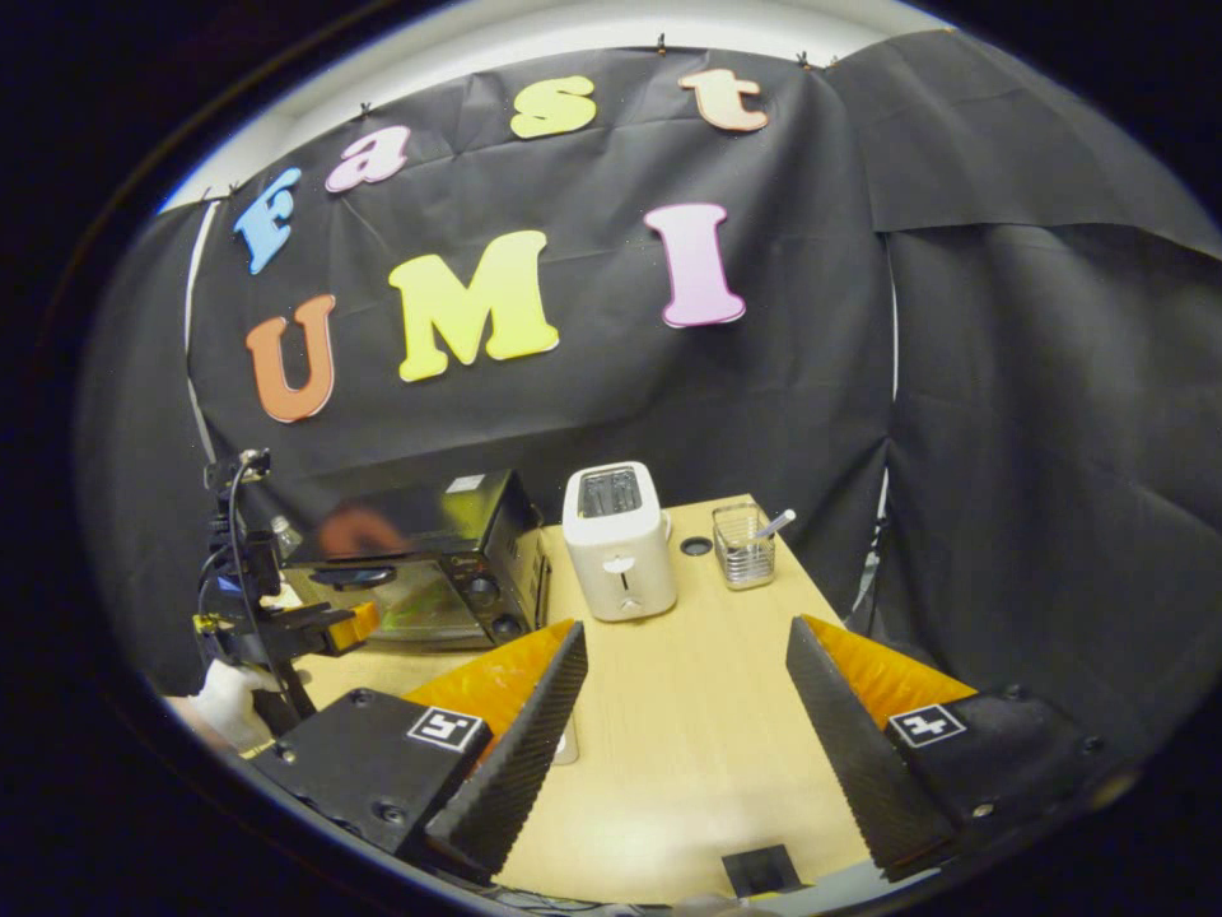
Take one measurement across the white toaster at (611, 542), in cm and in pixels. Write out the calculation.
Physical span ≈ 11.1 cm
Opposite edges: (569, 549), (669, 534)
Apparent span = √((669 − 569)² + (549 − 534)²) = 101 px
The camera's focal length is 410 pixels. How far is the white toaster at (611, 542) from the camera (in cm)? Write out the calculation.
Depth = focal length × physical span ÷ apparent span = 410 × 11.1 ÷ 101 = 45.1 cm
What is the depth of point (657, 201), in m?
0.657
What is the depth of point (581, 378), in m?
0.768
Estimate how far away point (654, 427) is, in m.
0.818
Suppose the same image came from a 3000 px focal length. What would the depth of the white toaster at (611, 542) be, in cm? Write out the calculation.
Depth = focal length × physical span ÷ apparent span = 3000 × 11.1 ÷ 101 = 329.7 cm
